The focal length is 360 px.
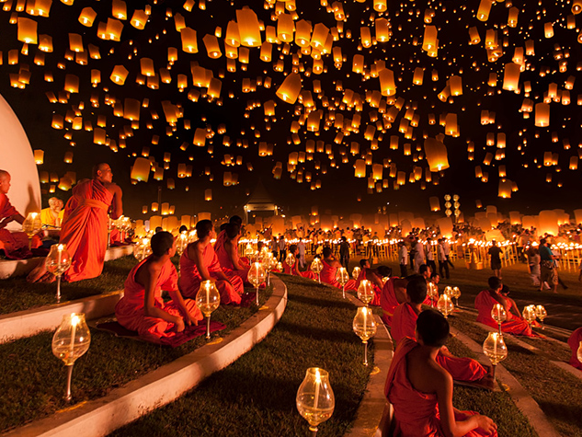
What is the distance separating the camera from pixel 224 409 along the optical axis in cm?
296

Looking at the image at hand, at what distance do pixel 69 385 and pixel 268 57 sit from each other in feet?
32.1

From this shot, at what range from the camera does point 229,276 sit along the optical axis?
6.16 metres

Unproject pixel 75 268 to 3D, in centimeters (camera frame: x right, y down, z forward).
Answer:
(-304, 71, 536)

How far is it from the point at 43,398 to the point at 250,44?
6.89 meters

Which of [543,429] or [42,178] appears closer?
[543,429]

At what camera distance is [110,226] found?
26.4 ft

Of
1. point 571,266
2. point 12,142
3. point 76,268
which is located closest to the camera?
point 76,268

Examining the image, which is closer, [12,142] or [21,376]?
[21,376]

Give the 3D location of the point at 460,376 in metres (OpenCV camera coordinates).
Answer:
(2.00, 1.87, 4.16)

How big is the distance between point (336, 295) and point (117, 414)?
6.01 metres

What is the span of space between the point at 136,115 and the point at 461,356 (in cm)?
1057

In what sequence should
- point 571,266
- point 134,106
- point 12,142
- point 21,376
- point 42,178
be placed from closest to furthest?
point 21,376, point 12,142, point 134,106, point 42,178, point 571,266

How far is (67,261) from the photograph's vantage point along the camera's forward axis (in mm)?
4157

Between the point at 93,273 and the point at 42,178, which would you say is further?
the point at 42,178

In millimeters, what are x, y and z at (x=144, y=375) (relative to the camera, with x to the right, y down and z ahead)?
(-1186, 1287, 3053)

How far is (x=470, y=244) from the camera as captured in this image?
24.9 meters

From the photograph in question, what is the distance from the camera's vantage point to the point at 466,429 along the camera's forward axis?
8.57 ft

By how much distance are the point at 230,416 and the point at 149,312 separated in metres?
1.49

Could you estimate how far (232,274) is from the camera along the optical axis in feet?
20.6

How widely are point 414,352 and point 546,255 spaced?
13.1 metres

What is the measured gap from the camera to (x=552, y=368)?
5.42 metres

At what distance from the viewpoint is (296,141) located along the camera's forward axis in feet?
53.8
